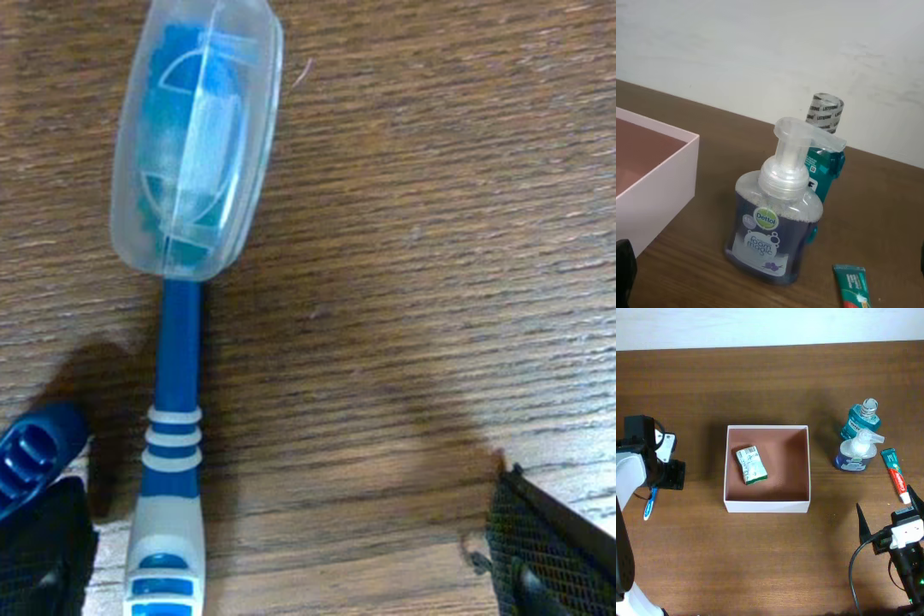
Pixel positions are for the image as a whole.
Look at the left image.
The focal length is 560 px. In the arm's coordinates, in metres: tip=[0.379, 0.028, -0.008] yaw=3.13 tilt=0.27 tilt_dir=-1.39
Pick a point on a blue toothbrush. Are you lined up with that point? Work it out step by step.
Blue toothbrush: pixel (175, 394)
Where the gripper would land: (288, 495)
Error right in the image ~ -0.017 m
Error up in the image ~ 0.021 m
Image right, in the arm's axes = (cos(yaw), sin(yaw)) = (cos(3.13), sin(3.13)) = (-1.000, 0.012)
Image up, in the arm's axes = (-sin(yaw), cos(yaw)) = (-0.012, -1.000)
Move = error right * image right + error up * image up = -0.017 * (-1.000, 0.012) + 0.021 * (-0.012, -1.000) = (0.017, -0.021) m
Target = tip + move = (0.379, 0.028) + (0.017, -0.021) = (0.396, 0.007) m
Distance to move = sqrt(0.017**2 + (-0.021)**2) = 0.027 m
Lined up (within 0.02 m)? 0.027 >= 0.02, so no
